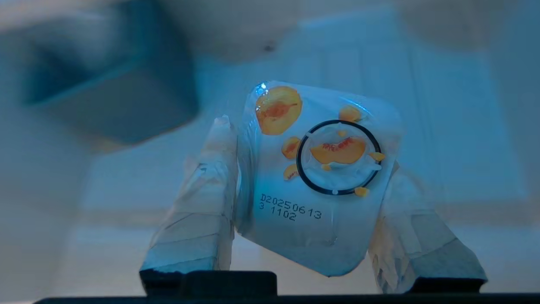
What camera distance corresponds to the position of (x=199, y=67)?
0.238 m

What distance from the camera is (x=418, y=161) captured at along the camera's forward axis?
16.2 cm

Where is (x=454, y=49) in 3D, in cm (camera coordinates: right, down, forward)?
(11.8, -6.5, 17.8)

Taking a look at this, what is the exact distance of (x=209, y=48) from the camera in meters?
0.234

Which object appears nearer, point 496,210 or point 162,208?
point 496,210

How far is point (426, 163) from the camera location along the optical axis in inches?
6.30

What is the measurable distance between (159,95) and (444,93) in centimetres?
18.3

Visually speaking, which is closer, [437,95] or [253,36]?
[437,95]

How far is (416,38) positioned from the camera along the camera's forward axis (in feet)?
0.623

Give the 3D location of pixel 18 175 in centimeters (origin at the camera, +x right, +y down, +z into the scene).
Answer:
(-16.6, 1.6, 18.4)

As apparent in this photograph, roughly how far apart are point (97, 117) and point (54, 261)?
11.3 centimetres

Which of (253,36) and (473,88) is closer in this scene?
(473,88)

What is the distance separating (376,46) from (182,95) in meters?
0.142

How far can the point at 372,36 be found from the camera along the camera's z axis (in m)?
0.201

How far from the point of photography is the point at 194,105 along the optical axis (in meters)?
0.218

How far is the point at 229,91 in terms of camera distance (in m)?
0.224

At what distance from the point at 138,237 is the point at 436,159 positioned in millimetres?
203
